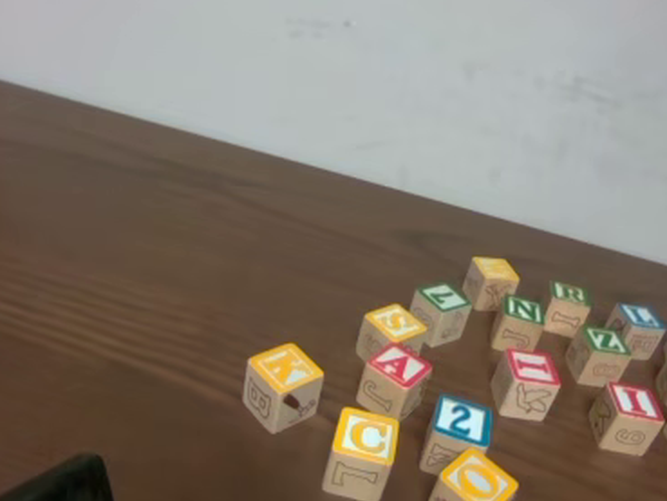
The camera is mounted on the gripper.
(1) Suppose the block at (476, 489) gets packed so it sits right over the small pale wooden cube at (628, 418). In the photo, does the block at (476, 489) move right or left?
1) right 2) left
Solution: 1) right
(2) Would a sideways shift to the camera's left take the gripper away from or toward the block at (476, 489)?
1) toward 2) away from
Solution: 2) away from
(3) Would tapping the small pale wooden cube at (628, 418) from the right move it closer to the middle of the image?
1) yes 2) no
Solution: 1) yes
